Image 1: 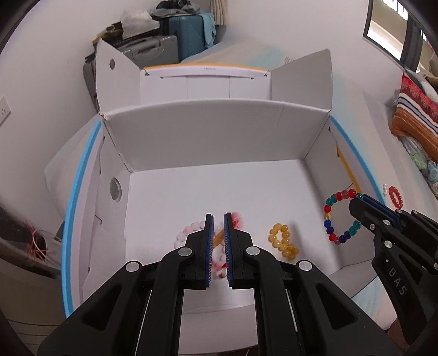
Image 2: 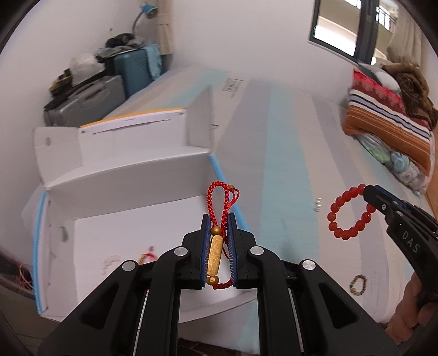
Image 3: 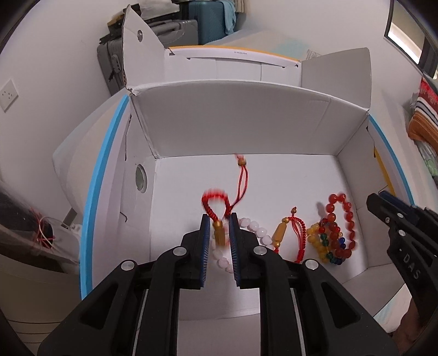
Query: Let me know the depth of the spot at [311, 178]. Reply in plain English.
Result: About 234 mm.
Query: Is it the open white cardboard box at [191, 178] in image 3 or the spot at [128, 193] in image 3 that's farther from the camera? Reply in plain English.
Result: Looks like the open white cardboard box at [191, 178] in image 3.
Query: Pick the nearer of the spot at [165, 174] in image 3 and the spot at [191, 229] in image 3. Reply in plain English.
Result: The spot at [191, 229] in image 3, it seems.
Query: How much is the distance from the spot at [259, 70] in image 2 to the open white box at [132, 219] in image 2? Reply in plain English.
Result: Just about 1172 mm.
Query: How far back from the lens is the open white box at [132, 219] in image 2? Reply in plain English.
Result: The depth is 301 mm.
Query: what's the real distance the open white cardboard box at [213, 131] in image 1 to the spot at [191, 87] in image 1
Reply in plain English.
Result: Straight line: 223 mm.
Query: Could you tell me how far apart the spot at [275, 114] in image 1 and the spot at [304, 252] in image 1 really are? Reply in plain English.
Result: I get 199 mm.
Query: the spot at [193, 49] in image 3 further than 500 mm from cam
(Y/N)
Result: N
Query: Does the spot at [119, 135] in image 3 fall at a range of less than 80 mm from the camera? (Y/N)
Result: N
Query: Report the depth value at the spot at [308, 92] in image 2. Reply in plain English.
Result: It's roughly 927 mm from the lens.
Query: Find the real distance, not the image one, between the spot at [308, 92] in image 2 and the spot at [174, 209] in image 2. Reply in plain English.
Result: 1149 mm or so.
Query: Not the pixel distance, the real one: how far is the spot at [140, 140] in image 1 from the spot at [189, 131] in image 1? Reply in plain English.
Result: That's roughly 68 mm.
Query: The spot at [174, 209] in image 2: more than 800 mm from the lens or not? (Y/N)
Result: N
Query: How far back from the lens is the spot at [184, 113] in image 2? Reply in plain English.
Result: Approximately 456 mm.
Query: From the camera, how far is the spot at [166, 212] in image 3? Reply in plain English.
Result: Somewhere near 201 mm.
